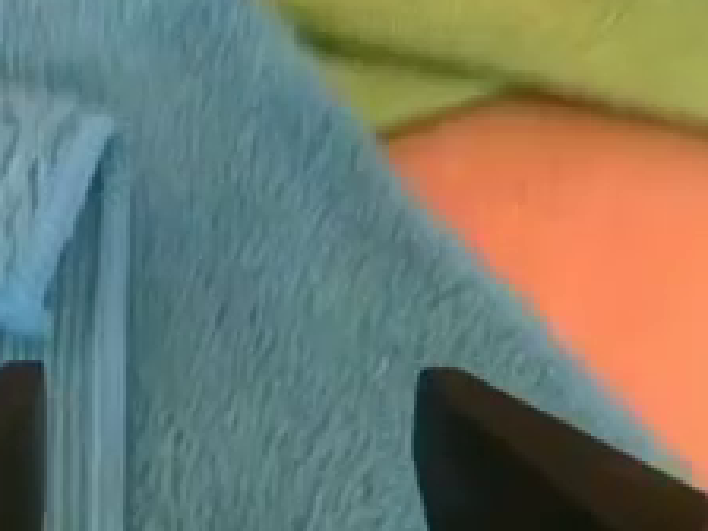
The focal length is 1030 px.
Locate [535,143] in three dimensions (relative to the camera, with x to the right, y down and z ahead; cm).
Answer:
(3.2, -2.2, 20.2)

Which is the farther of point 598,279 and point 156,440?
point 598,279

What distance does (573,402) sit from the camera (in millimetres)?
159

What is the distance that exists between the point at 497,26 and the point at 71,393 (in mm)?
112

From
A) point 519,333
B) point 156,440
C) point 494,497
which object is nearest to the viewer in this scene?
point 494,497

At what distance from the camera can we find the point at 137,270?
0.503 ft

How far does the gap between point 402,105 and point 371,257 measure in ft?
0.141

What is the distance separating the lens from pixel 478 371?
15.9 cm

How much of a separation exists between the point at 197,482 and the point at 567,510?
0.068m

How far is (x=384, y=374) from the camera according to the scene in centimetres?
15.6

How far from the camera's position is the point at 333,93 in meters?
0.181

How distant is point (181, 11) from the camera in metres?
0.176

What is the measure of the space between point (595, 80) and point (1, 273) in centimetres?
12.0

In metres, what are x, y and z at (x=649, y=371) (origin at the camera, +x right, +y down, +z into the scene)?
(0.045, 0.017, 0.174)

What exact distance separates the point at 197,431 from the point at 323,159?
2.08 inches

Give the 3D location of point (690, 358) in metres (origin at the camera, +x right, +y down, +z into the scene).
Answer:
(0.052, 0.015, 0.177)

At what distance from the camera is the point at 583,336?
0.176 m

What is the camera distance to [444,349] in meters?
0.159

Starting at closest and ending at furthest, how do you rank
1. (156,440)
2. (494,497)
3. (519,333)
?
(494,497) < (156,440) < (519,333)

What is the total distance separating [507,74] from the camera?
0.204 meters

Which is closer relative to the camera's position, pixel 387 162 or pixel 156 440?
pixel 156 440
